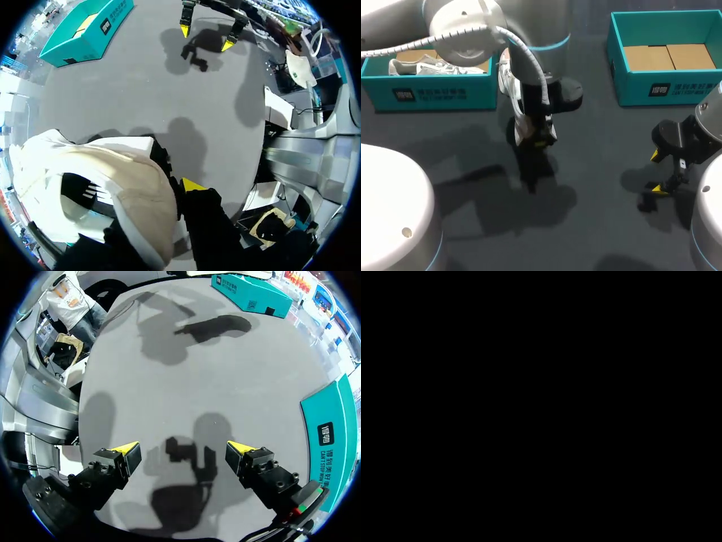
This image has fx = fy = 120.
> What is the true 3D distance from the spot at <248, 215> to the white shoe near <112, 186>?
Looks like 68.1 inches.
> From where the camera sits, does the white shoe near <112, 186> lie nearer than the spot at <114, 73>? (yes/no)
Yes
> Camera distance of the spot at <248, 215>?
I'd estimate 42.3 inches.
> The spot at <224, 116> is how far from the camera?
Roughly 13.1 inches from the viewpoint.
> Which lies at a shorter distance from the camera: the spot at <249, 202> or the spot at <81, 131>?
the spot at <81, 131>
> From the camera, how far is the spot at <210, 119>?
It's roughly 13.0 inches from the lens.
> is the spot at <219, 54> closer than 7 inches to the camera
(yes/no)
No
